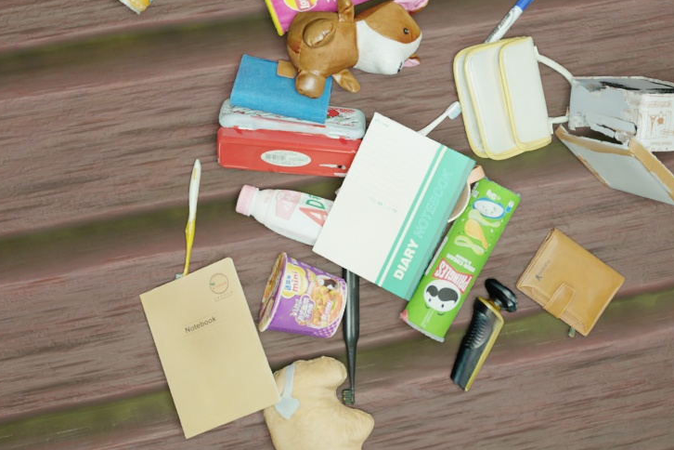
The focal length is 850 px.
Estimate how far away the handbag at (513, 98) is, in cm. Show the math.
Opposite edges: (512, 37), (512, 157)
True span: about 17.1 cm
Span in the image = 157 - 37 = 120 px
Depth = focal length * true span / span in the image = 850 * 17.1 / 120 = 121.1 cm
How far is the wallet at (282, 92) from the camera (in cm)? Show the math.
Opposite edges: (234, 79), (329, 98)
True span: about 13.3 cm
Span in the image = sqrt((329 - 234)^2 + (98 - 79)^2) = 97 px
Depth = focal length * true span / span in the image = 850 * 13.3 / 97 = 116.5 cm
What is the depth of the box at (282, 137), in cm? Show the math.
Opposite edges: (217, 132), (360, 142)
True span: about 20.2 cm
Span in the image = sqrt((360 - 217)^2 + (142 - 132)^2) = 143 px
Depth = focal length * true span / span in the image = 850 * 20.2 / 143 = 120.1 cm
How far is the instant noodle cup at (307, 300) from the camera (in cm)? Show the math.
Opposite edges: (264, 290), (344, 307)
True span: about 11.3 cm
Span in the image = sqrt((344 - 264)^2 + (307 - 290)^2) = 82 px
Depth = focal length * true span / span in the image = 850 * 11.3 / 82 = 117.1 cm
